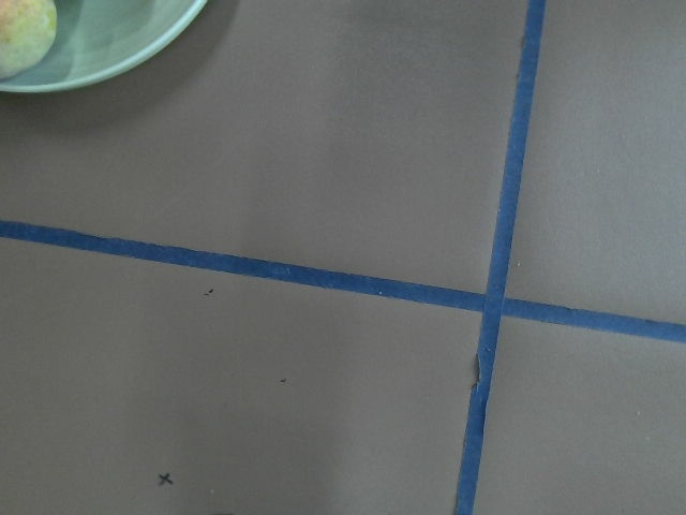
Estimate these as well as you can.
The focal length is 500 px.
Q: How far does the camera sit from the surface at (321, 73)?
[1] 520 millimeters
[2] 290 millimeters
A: [2]
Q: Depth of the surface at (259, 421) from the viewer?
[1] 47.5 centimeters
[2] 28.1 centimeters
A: [2]
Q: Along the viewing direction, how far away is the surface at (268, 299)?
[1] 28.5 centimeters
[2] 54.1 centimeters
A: [1]
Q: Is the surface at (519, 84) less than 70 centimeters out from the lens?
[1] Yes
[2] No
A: [1]
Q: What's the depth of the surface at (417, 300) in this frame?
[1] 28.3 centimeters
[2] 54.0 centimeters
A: [1]
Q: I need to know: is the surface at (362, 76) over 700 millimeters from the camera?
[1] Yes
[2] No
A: [2]
